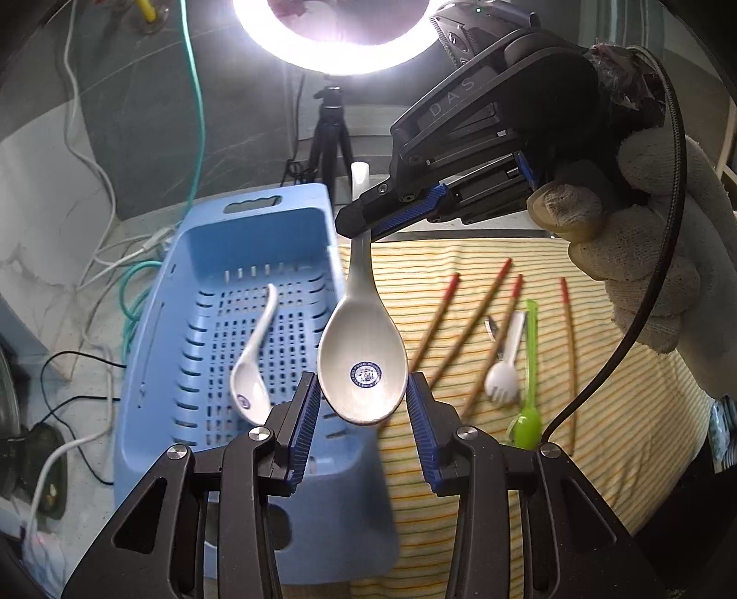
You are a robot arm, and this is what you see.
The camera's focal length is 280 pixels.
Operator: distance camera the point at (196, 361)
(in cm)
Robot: 24.5 cm
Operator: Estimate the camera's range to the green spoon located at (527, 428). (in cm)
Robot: 17.8 cm
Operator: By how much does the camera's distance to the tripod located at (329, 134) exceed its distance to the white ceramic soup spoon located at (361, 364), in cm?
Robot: 18.3 cm
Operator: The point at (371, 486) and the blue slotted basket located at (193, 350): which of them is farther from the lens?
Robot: The blue slotted basket located at (193, 350)
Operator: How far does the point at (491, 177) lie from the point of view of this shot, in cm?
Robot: 13.7 cm
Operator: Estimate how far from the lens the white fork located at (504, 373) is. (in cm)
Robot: 21.5 cm
